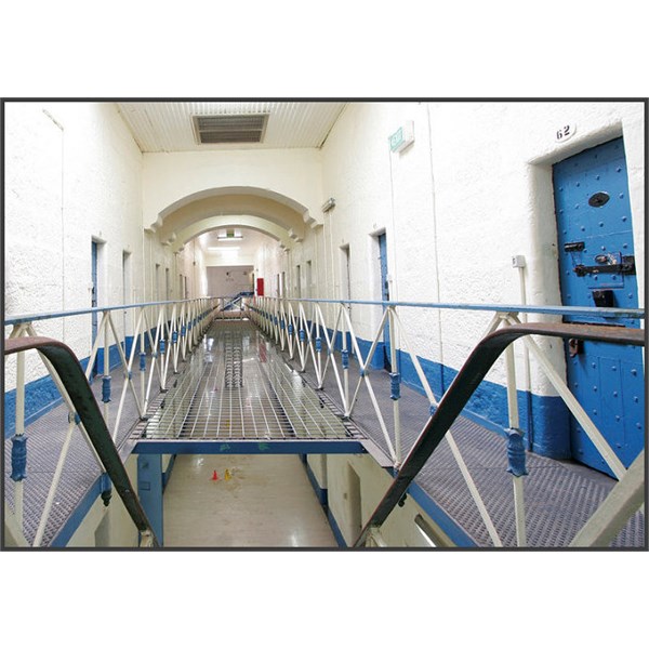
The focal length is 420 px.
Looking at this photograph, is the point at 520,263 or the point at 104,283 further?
the point at 104,283

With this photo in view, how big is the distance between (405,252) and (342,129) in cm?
225

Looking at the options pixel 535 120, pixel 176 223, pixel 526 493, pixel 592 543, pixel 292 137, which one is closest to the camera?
pixel 592 543

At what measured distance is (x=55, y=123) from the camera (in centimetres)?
287

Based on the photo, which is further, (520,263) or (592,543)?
(520,263)

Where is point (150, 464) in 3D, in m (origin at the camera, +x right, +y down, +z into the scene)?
(-1.34, 1.08, 3.21)

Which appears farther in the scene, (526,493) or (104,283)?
(104,283)

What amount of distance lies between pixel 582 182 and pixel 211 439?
6.85 ft

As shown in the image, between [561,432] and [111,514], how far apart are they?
2.24m

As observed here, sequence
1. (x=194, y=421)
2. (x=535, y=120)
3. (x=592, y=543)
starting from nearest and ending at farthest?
(x=592, y=543) < (x=535, y=120) < (x=194, y=421)

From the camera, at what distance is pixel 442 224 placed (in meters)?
2.55

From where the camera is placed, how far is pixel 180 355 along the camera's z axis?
504cm

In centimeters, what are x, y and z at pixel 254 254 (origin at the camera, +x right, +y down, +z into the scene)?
(-295, -295, 1756)

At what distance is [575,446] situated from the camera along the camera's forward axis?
172cm

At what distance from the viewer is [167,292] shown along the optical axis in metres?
7.45

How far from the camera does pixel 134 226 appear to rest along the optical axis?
5.11m

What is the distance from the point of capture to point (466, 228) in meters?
2.28

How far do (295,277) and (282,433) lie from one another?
672 cm

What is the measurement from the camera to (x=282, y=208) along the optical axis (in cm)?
730

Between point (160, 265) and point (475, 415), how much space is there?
19.7 feet

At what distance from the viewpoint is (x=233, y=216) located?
28.4 feet

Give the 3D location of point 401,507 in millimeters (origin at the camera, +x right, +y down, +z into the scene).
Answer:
(319, 757, 1716)

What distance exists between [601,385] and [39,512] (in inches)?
79.8
